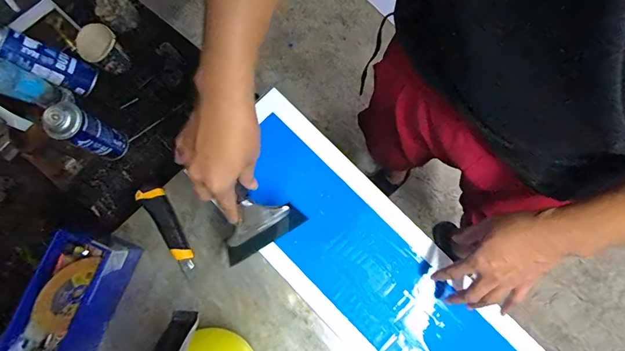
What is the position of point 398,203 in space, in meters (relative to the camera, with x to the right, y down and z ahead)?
(0.313, 0.103, 1.365)

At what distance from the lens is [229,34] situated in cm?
34.2

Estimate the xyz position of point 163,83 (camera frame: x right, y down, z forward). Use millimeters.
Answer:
(-329, -204, 827)

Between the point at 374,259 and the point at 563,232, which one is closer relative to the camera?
the point at 563,232

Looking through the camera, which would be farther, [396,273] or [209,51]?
[396,273]

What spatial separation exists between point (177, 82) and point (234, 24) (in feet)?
1.792

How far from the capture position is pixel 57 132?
63.1 cm

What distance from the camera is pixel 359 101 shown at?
1.398m

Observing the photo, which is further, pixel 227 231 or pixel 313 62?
pixel 313 62

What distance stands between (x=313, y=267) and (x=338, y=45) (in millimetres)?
1092

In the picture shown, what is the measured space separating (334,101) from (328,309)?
3.257 ft

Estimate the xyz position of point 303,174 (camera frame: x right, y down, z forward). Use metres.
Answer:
(-0.014, -0.002, 0.598)

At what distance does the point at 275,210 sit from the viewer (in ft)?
1.610

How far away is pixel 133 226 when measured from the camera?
0.588m

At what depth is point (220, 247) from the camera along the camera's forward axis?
1.923 ft

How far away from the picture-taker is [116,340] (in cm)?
56.0

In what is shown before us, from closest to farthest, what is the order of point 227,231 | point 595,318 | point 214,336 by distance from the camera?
point 214,336 → point 227,231 → point 595,318

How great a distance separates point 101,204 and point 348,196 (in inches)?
20.72

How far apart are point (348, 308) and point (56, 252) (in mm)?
415

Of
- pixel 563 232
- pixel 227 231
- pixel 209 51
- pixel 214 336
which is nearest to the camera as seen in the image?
pixel 209 51

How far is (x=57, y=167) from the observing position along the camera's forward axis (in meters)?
0.746

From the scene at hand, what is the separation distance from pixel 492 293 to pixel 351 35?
1.197 metres

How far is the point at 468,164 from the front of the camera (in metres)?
0.509
